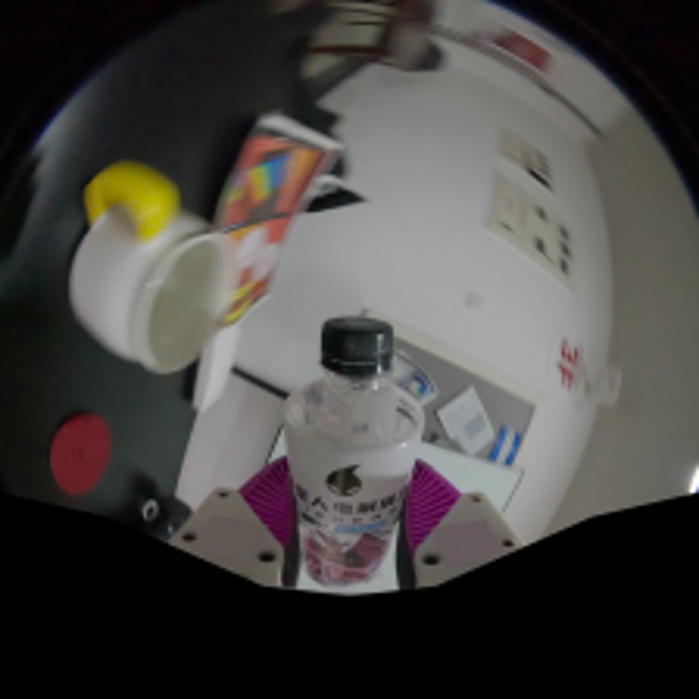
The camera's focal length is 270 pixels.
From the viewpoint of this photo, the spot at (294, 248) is 114 cm away.
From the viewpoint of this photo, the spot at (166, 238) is 10 cm away.
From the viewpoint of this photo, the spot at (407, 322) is 117 cm away.
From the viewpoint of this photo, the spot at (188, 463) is 103 cm away.
